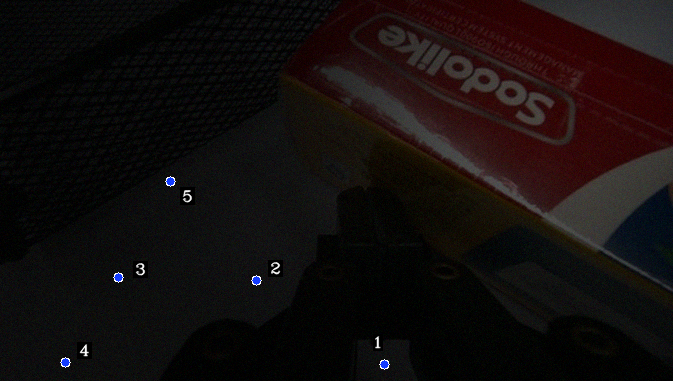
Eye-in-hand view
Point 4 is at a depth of 10.9 centimetres.
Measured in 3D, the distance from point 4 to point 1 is 10.1 centimetres.
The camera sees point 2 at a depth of 11.7 centimetres.
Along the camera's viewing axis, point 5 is 12.9 centimetres out.
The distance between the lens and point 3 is 11.8 centimetres.
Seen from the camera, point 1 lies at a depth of 10.7 centimetres.
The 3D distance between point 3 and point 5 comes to 3.7 centimetres.
